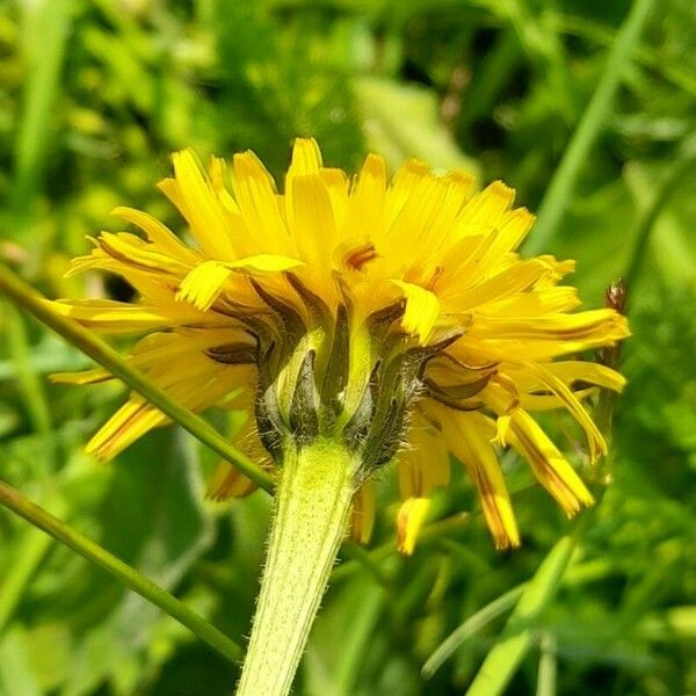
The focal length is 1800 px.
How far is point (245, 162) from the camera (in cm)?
11.9
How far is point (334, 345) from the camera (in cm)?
12.1
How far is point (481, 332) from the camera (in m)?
0.121
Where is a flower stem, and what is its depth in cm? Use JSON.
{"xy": [297, 562], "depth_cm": 11.7}
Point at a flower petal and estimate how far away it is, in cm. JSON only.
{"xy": [419, 310], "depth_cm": 11.3}
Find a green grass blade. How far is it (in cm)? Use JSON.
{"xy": [471, 629], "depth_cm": 13.7}
